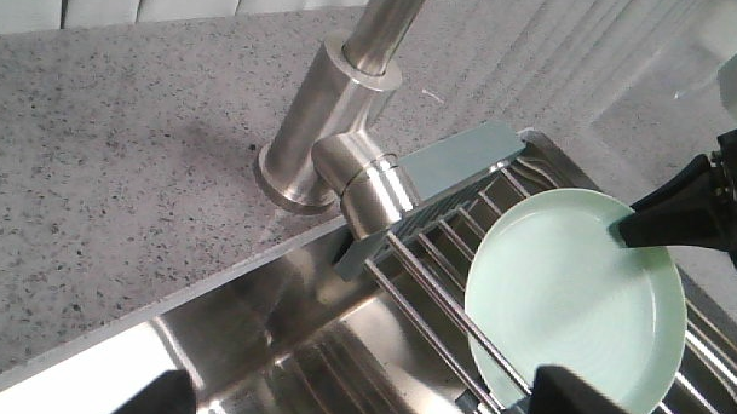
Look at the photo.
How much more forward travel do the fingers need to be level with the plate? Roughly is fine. Approx. 346 mm.
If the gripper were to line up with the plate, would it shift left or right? The answer is right.
